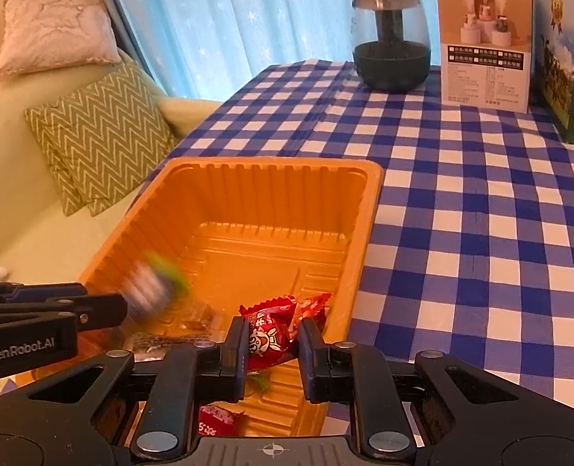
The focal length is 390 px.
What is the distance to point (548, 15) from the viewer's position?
0.399m

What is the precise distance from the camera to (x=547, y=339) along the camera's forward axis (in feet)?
0.811

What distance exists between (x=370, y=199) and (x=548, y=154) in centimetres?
28.5

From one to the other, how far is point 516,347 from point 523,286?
60 millimetres

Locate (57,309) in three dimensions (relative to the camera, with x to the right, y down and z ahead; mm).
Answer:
(-106, 36, 159)

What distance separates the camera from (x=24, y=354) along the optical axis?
0.400 feet

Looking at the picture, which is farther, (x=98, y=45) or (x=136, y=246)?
(x=98, y=45)

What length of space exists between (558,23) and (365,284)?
0.430 meters

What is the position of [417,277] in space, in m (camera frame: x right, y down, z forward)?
(0.110, 0.037, 0.321)

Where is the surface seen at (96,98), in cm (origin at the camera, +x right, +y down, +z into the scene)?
(-59.6, -42.5, 108.9)

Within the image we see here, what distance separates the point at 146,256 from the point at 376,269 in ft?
0.679

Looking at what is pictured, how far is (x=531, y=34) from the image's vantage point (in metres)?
0.412

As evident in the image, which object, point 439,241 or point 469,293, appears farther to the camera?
point 439,241

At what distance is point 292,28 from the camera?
0.967 m

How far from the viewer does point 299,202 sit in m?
0.372

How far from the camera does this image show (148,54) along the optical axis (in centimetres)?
131.5

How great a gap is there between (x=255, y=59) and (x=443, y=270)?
0.969 meters

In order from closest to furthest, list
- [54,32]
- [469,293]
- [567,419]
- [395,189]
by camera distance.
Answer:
[567,419] → [469,293] → [395,189] → [54,32]

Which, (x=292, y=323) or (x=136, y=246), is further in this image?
(x=136, y=246)

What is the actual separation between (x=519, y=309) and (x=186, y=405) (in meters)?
0.292

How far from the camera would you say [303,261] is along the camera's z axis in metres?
0.357

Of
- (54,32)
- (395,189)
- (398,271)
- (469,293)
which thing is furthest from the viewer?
(54,32)

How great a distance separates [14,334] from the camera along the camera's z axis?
11.8 centimetres
